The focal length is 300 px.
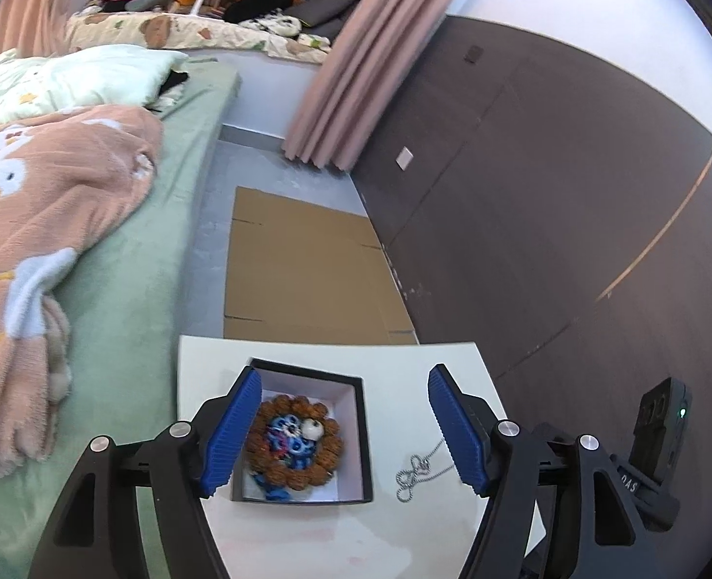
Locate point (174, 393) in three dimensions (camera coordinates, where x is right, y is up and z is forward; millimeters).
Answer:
(-175, -101, 241)

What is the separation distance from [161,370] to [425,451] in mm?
304

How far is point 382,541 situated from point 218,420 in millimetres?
263

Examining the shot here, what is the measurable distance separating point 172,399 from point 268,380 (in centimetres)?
10.0

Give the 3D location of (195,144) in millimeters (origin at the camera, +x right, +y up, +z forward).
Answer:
(-329, 304, 507)

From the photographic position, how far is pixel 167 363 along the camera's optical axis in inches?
9.77

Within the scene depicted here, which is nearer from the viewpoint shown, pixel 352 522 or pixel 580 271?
pixel 352 522

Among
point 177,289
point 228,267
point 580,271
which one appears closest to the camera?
point 177,289

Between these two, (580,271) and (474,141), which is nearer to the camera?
(580,271)

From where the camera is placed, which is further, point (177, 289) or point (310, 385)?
point (177, 289)

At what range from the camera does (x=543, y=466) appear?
0.206ft

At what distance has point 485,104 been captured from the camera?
0.91 m

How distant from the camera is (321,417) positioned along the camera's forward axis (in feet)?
0.85

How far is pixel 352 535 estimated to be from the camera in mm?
213

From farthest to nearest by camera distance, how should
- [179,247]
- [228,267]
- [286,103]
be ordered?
[286,103] → [228,267] → [179,247]

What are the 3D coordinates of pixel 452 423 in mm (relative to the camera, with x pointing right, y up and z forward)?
(32, -44, 89)

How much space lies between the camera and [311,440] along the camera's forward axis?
238 mm

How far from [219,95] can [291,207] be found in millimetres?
628

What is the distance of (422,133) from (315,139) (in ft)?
1.84

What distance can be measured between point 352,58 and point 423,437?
1.51m

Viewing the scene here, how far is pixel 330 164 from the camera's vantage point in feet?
5.81

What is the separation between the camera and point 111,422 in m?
0.18

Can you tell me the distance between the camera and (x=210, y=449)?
0.217 feet
